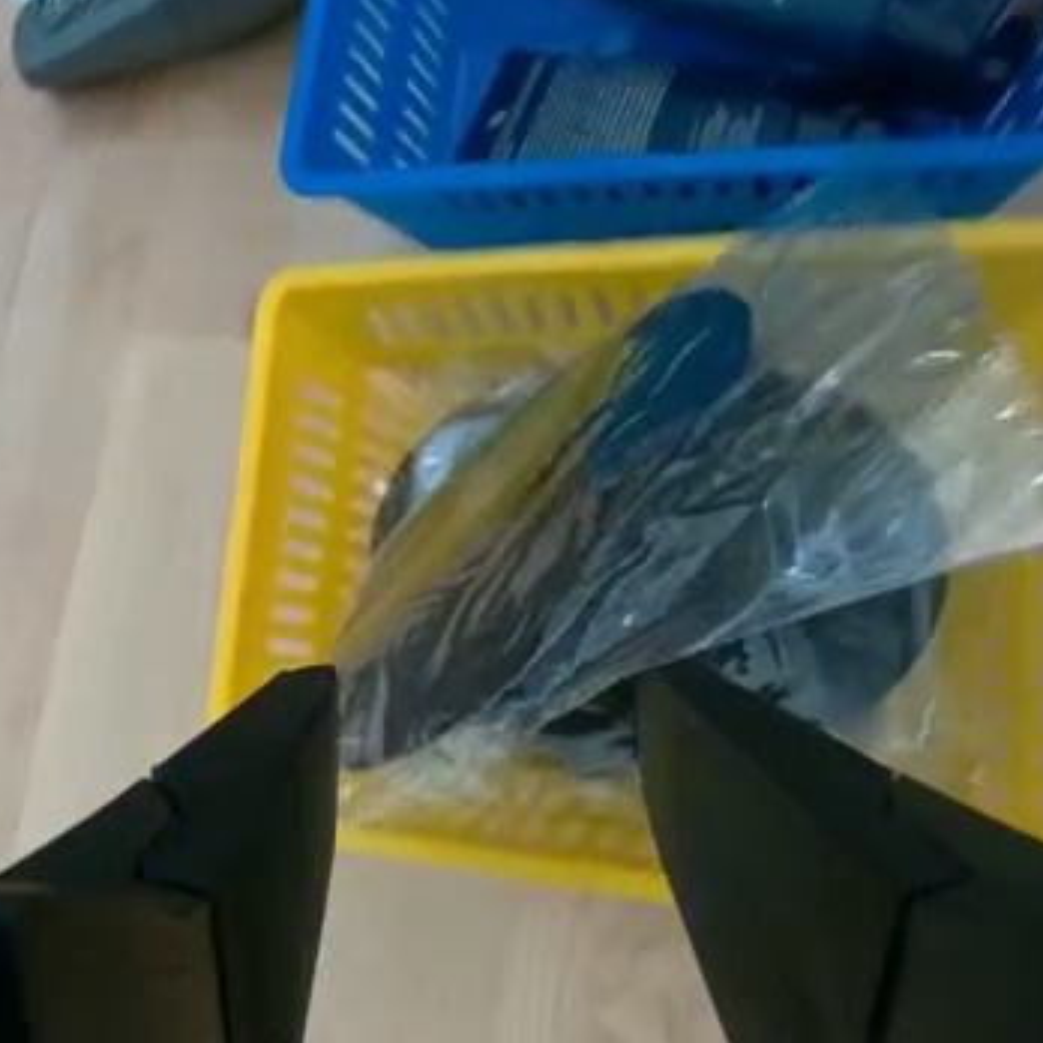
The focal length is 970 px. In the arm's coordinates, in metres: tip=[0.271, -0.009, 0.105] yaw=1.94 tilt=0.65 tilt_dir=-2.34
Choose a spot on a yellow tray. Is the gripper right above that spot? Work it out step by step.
Yellow tray: at (1038, 636)
Where the gripper would land: (540, 701)
Gap right in the image ≈ 0.076 m
Gap up in the image ≈ 0.011 m
Image right, in the arm's axes = (cos(yaw), sin(yaw)) = (cos(1.94), sin(1.94)) = (-0.361, 0.933)
Image up, in the arm's axes = (-sin(yaw), cos(yaw)) = (-0.933, -0.361)
Move = gap right × image right + gap up × image up = 0.076 × (-0.361, 0.933) + 0.011 × (-0.933, -0.361) = (-0.038, 0.067) m
Goal = tip + move = (0.271, -0.009) + (-0.038, 0.067) = (0.233, 0.058) m
Distance to move = √((-0.038)² + 0.067²) = 0.077 m
Lined up (within 0.02 m)? 0.077 ≥ 0.02, so no
